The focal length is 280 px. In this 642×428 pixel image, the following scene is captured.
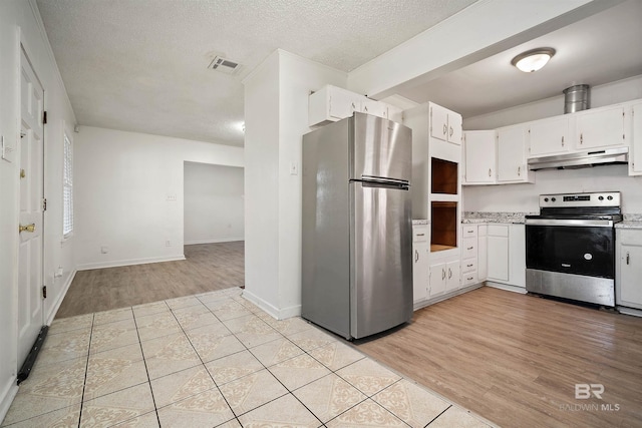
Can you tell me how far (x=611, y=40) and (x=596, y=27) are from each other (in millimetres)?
361

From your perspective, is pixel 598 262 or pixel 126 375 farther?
pixel 598 262

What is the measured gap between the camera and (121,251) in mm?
5297

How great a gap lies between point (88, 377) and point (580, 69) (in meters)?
5.12

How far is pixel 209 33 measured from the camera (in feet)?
7.86

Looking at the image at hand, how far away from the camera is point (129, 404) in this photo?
1483 millimetres

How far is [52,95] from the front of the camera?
286 centimetres

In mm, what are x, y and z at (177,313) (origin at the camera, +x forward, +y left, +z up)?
(2801, 1444, -996)

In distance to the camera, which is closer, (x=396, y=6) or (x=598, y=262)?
(x=396, y=6)

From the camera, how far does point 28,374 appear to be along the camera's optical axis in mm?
1727

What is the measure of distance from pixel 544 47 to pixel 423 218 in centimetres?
192

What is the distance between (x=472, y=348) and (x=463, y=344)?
0.23ft

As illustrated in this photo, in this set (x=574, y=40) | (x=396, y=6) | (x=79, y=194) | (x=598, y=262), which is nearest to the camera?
(x=396, y=6)

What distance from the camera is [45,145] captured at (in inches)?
101

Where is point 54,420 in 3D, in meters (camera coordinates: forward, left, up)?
(1.36, 1.30, -1.01)

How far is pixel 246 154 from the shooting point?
329 centimetres

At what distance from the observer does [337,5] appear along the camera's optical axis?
6.77ft

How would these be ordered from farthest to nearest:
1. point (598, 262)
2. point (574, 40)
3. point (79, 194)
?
point (79, 194) → point (598, 262) → point (574, 40)

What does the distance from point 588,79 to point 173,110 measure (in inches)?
217

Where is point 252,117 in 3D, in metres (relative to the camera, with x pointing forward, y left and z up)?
(3.14, 0.77, 1.08)

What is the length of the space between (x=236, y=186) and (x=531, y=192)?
7.50 meters

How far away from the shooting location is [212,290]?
11.8 ft

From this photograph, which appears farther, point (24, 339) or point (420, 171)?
point (420, 171)
